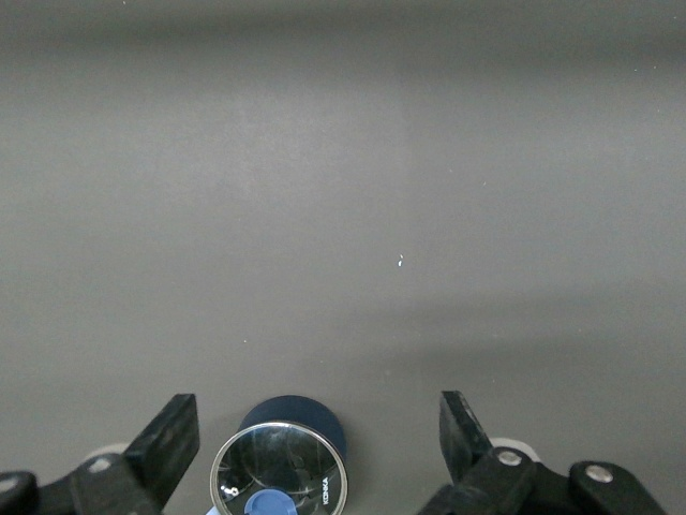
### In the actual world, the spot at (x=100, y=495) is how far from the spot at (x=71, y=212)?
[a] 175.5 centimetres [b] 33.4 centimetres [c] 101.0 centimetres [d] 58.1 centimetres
[d]

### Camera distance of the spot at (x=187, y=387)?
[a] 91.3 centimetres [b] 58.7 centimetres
[b]

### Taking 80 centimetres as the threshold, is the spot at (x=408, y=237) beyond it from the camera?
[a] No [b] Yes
[a]

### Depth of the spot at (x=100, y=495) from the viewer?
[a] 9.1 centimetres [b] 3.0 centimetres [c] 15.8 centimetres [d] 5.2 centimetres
[a]

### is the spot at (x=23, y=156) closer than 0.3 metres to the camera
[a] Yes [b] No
[b]

